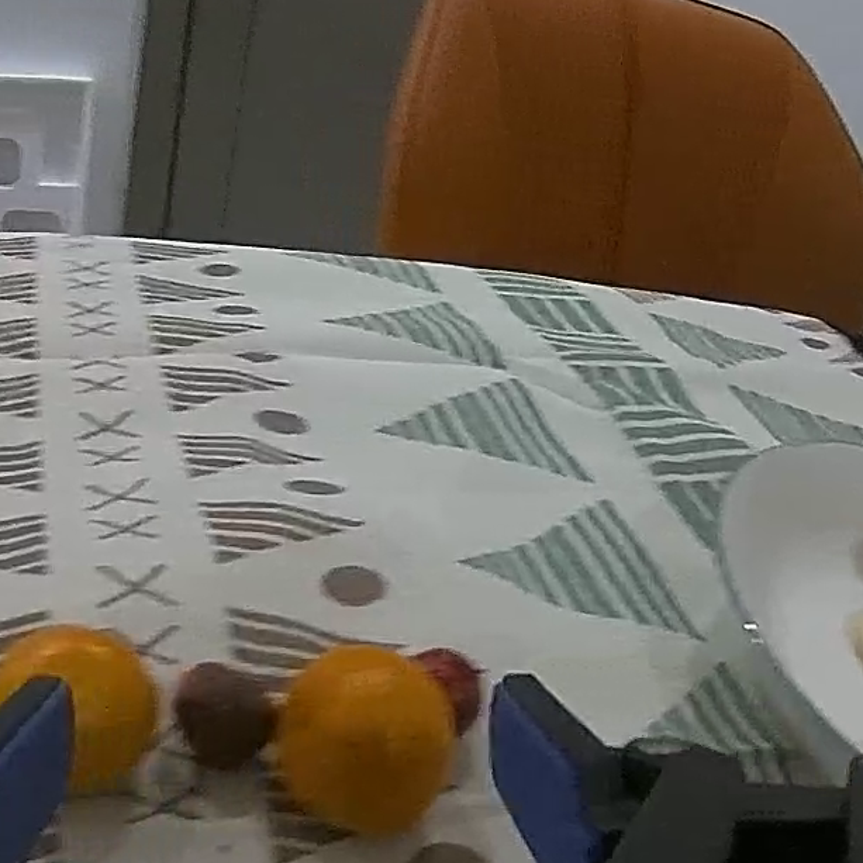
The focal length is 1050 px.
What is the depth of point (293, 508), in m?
0.327
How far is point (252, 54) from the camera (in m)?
1.630
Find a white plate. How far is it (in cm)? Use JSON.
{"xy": [801, 520], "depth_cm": 33.5}
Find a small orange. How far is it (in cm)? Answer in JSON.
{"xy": [113, 691], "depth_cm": 22.4}
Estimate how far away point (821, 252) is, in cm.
81.4
